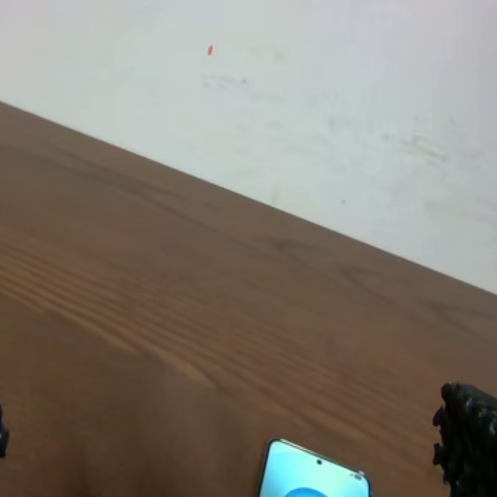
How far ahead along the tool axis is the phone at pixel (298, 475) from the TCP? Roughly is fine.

Around 11 centimetres

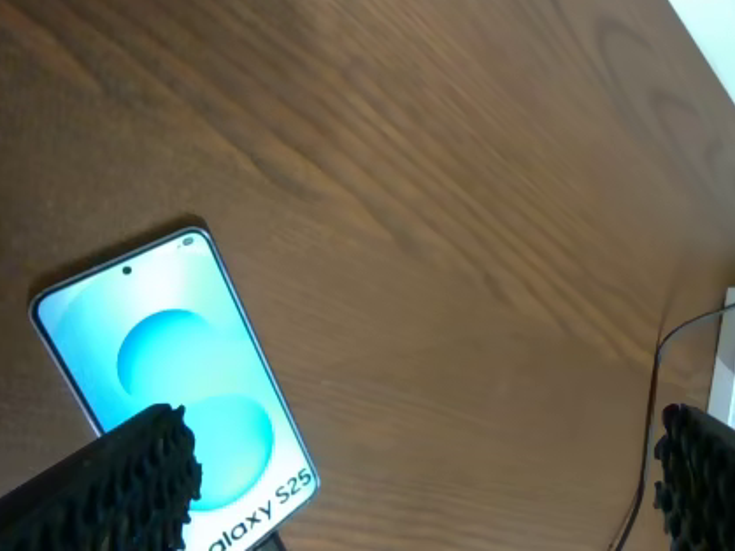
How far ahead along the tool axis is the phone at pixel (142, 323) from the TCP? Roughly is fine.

Around 12 centimetres

